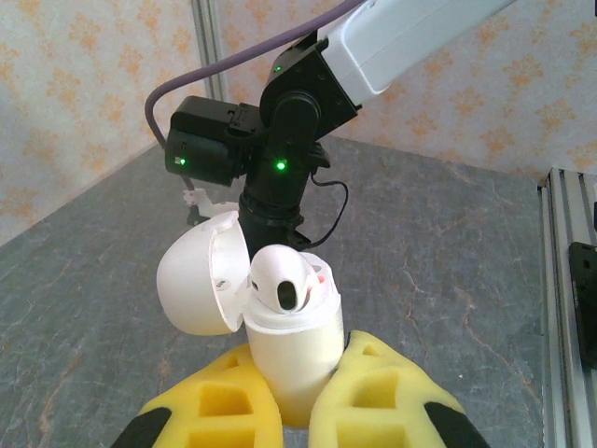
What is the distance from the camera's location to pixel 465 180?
642mm

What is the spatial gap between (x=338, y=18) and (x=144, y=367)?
1.230 ft

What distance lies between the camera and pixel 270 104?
273mm

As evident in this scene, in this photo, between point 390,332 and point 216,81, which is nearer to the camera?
point 390,332

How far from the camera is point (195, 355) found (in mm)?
397

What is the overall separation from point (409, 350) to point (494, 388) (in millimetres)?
87

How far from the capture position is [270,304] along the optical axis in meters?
0.07

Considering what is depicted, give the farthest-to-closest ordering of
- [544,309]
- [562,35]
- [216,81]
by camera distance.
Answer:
[216,81] → [562,35] → [544,309]

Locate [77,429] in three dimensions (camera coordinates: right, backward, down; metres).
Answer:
(-0.202, -0.340, 0.192)

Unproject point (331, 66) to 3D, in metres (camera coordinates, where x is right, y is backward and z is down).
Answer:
(0.026, -0.253, -0.109)

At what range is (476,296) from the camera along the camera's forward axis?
1.485 ft

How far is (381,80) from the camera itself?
0.26m

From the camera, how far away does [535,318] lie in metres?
0.43

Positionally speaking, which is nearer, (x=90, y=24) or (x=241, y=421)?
(x=241, y=421)

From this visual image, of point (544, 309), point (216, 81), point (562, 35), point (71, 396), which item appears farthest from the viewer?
point (216, 81)

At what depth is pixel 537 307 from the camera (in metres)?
0.44

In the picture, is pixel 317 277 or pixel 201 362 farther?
pixel 201 362

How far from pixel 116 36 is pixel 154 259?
0.41 m

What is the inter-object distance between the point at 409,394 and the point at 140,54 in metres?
0.77

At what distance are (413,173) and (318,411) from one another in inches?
25.54

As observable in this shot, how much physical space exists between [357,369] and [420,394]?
13mm

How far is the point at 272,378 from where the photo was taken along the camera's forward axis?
0.07 m

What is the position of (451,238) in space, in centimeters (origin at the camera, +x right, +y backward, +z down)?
(22.8, -53.1, 2.0)
